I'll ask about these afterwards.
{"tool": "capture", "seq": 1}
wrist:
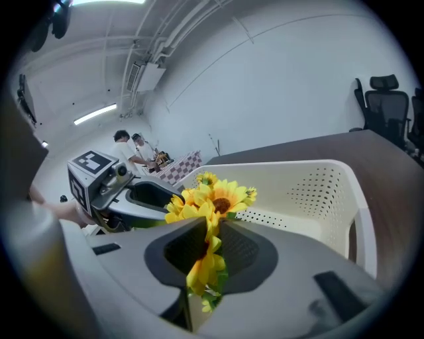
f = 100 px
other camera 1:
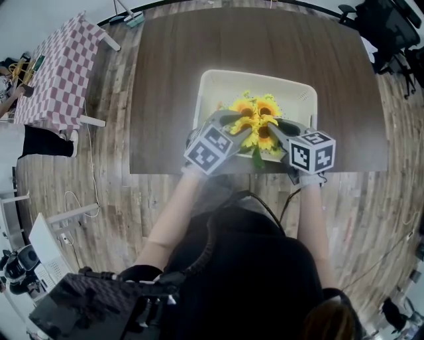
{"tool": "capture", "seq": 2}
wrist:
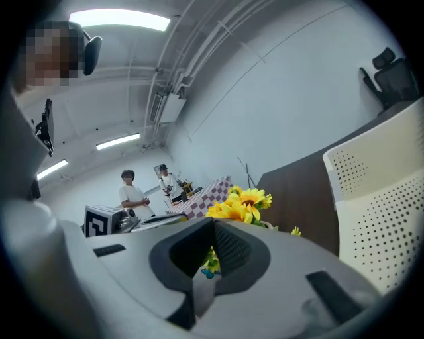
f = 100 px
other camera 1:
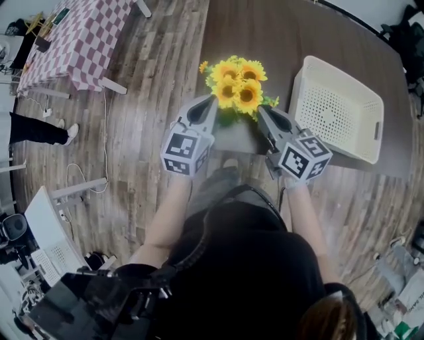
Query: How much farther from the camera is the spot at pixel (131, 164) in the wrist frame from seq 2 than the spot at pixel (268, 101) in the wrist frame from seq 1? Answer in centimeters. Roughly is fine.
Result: 186 cm.
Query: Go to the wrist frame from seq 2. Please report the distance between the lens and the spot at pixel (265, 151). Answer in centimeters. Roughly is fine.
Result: About 162 cm.
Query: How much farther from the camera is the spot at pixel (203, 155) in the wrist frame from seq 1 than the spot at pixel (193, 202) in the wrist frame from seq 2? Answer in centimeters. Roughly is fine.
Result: 155 cm.
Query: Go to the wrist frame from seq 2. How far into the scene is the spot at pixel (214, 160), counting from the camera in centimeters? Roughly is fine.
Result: About 250 cm.
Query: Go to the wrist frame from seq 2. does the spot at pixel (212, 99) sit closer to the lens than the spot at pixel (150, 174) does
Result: Yes.
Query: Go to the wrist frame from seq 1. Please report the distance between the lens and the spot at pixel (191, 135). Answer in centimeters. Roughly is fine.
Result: About 248 cm.
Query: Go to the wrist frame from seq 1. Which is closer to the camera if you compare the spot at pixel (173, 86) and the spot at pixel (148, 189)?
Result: The spot at pixel (148, 189).
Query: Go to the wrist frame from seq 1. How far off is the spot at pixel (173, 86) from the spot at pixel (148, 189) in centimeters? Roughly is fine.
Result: About 273 cm.
